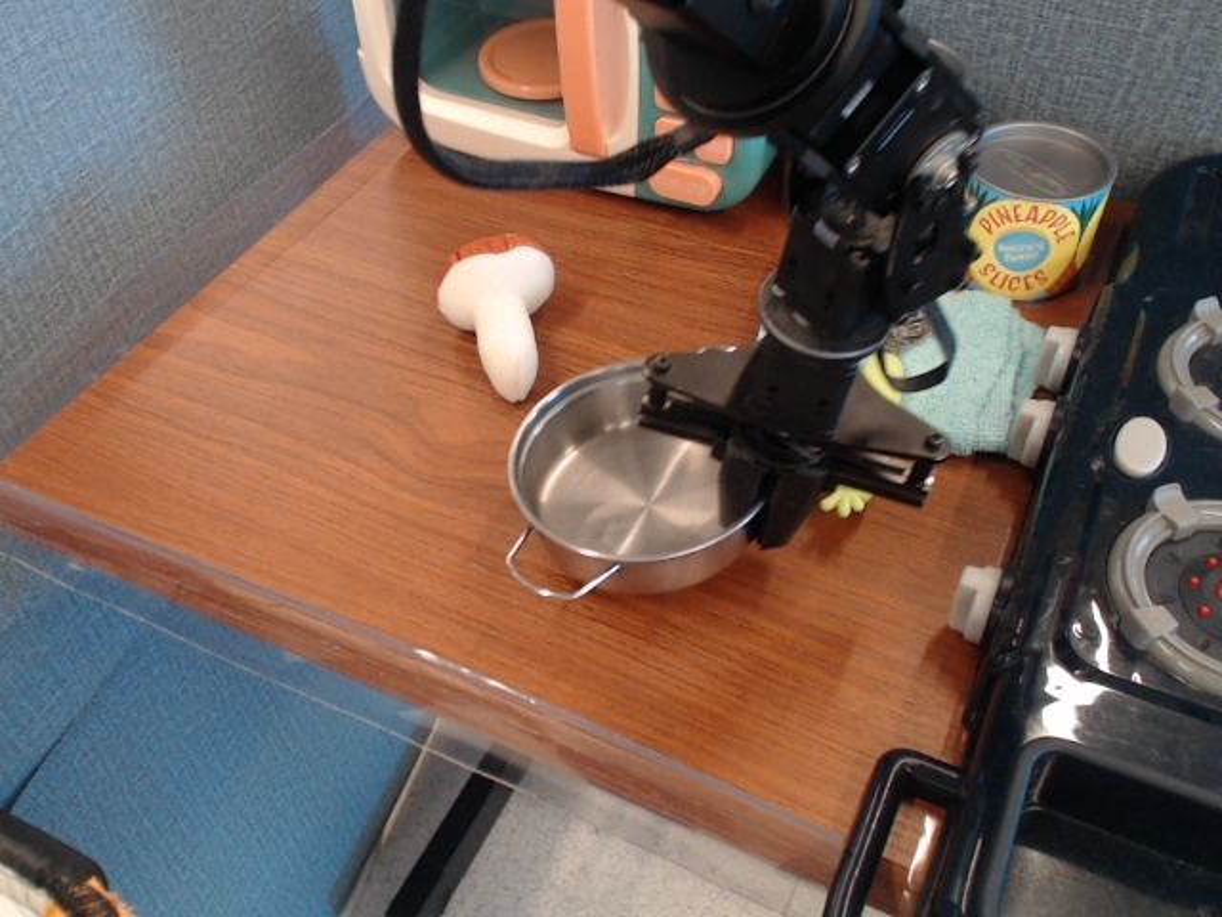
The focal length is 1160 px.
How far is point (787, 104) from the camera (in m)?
0.22
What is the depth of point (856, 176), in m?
0.27
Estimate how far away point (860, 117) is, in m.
0.26
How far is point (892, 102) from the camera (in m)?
0.26
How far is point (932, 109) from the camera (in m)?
0.27
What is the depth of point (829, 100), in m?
0.25
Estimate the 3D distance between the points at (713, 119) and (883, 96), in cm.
5.0
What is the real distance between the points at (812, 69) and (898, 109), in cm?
4.9
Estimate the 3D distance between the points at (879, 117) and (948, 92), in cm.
2.3
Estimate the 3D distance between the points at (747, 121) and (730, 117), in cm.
0.4
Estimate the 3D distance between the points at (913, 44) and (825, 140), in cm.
2.8
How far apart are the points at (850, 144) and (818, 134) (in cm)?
0.8
